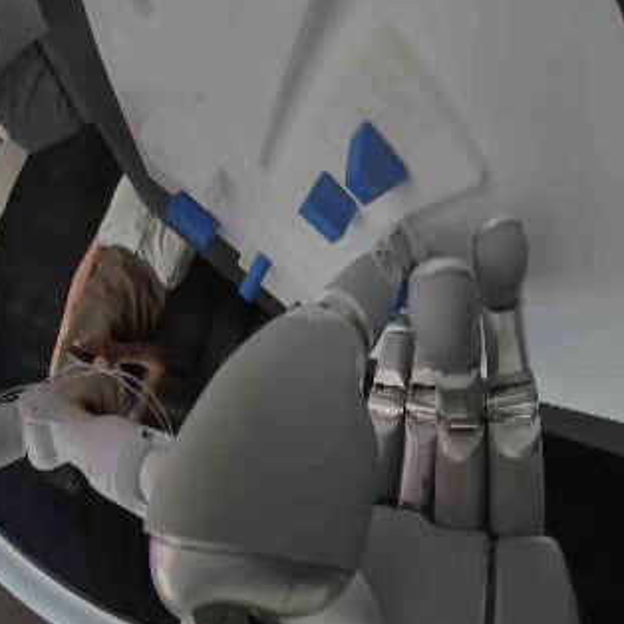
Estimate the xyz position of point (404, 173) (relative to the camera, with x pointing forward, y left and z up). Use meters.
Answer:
(0.085, -0.031, 0.038)

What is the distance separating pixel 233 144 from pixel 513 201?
0.143 meters

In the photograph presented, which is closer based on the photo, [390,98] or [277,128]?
[390,98]

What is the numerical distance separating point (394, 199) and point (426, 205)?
0.044 ft

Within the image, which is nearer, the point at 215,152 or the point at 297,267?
the point at 215,152

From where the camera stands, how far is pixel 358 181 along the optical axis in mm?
82

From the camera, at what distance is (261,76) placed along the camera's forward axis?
9.2 cm

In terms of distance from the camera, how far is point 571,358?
99 millimetres

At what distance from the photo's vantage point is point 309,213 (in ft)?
0.387

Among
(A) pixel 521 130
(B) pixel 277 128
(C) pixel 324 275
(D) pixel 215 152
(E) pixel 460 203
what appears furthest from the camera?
(C) pixel 324 275

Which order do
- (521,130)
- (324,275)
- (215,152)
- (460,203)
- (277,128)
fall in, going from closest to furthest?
(521,130) < (460,203) < (277,128) < (215,152) < (324,275)

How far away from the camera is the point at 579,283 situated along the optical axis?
0.234 ft

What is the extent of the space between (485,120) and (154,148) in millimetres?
224

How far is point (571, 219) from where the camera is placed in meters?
0.060

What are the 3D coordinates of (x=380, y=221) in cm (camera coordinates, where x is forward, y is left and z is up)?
(11.8, -3.0, 3.3)

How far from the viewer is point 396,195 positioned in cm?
10.0

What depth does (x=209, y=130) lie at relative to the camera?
0.492 feet

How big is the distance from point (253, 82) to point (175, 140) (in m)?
0.114

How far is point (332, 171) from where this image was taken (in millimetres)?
113

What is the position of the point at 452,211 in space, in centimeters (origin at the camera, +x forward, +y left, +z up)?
(9.6, -5.4, 3.3)

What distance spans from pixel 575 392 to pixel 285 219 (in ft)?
0.705

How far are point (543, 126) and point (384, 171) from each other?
50mm

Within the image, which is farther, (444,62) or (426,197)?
(426,197)
